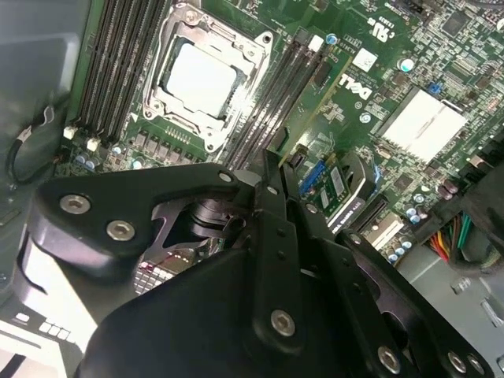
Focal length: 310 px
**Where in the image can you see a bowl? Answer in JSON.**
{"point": null}

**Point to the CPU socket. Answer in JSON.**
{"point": [201, 78]}

